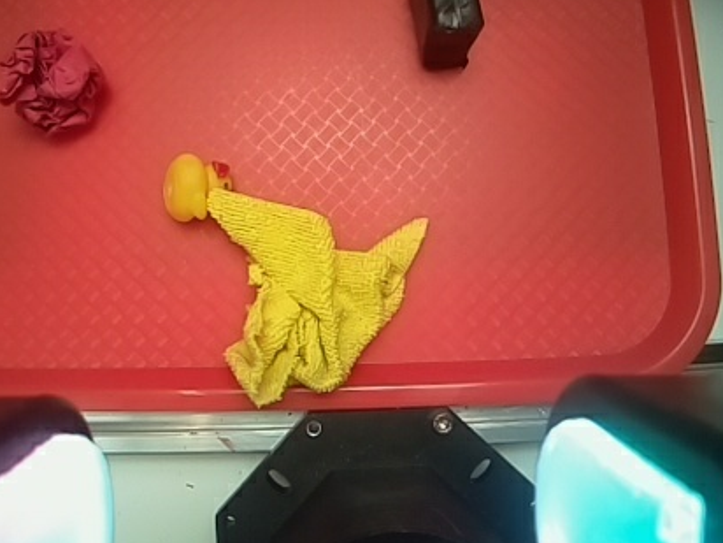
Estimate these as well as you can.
[request] Given 70 cm, is the surface at <585, 102> nearer the camera than that?
[reply] yes
[request] How far from the camera would you say the cloth at <311, 294> is, in cm? Answer in a sentence.
[reply] The cloth at <311, 294> lies at roughly 26.1 cm from the camera.
[request] Depth reading at the surface at <467, 16>, in cm? Answer in a sentence.
[reply] The surface at <467, 16> appears at a camera distance of 25.6 cm.
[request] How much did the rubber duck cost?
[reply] The photo can't show its price.
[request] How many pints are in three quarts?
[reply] Six pints.
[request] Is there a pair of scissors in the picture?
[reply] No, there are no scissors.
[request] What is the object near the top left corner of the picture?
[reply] A crumpled dark pink ball, like paper.
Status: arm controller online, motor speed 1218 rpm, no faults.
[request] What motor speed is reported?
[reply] The reported motor speed is 1218 rpm.
